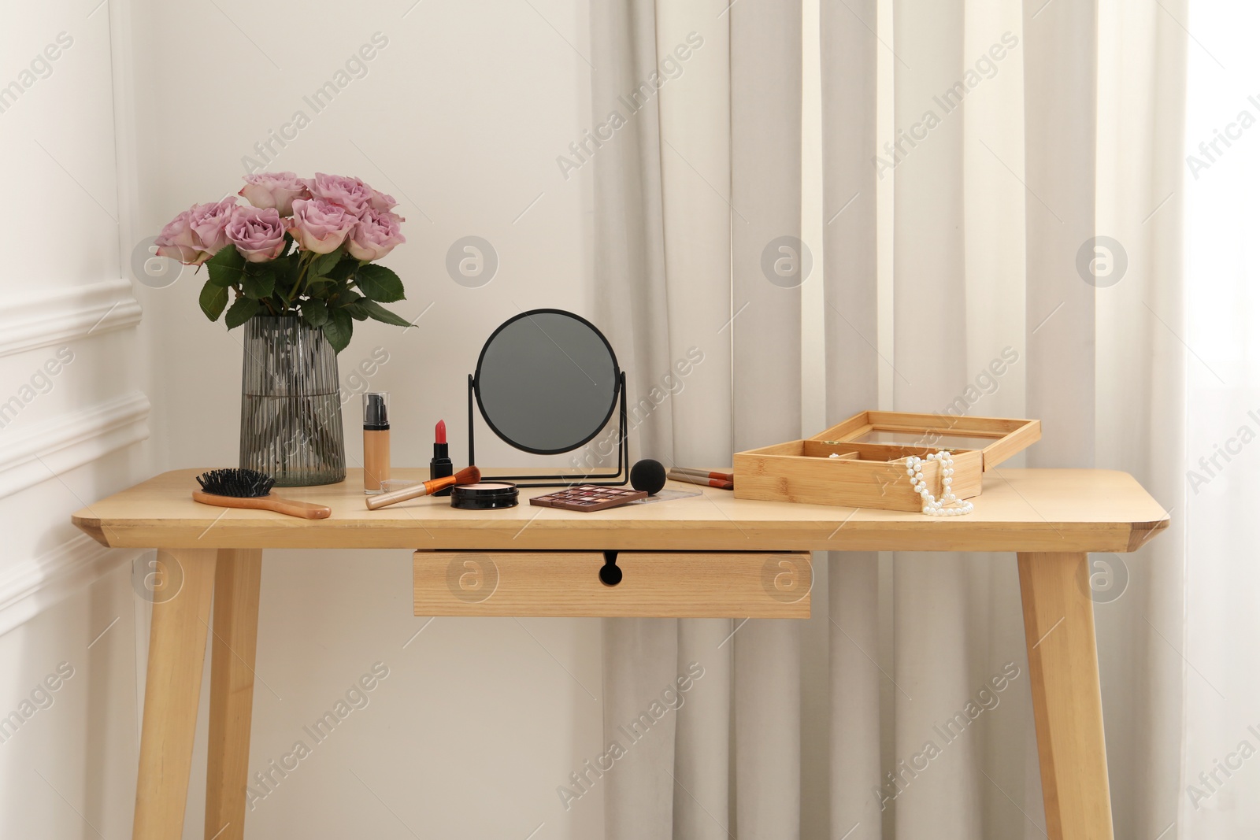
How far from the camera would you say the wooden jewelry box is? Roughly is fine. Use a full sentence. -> Looking through the camera, the wooden jewelry box is about 1.5 meters away.
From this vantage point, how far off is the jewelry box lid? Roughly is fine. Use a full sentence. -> The range from the camera to the jewelry box lid is 1.5 meters.
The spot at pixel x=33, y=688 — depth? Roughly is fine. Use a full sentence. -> Looking through the camera, the spot at pixel x=33, y=688 is about 1.4 meters away.
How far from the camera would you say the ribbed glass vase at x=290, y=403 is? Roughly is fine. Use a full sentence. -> The depth at the ribbed glass vase at x=290, y=403 is 1.5 meters.
